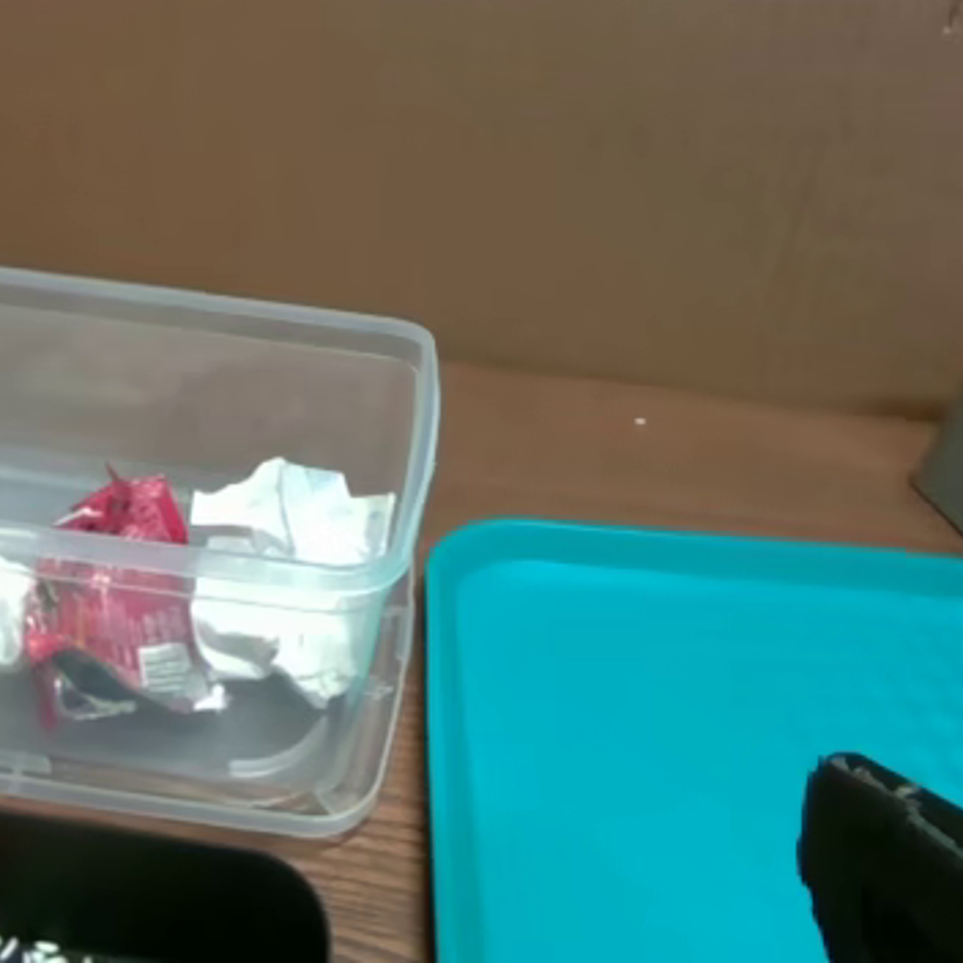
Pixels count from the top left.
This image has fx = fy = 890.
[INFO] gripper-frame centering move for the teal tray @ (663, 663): Right: 11.6 cm, then down: 15.9 cm.
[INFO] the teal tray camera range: 36.6 cm.
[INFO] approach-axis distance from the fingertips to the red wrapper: 14.3 cm.
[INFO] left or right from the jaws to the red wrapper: Left.
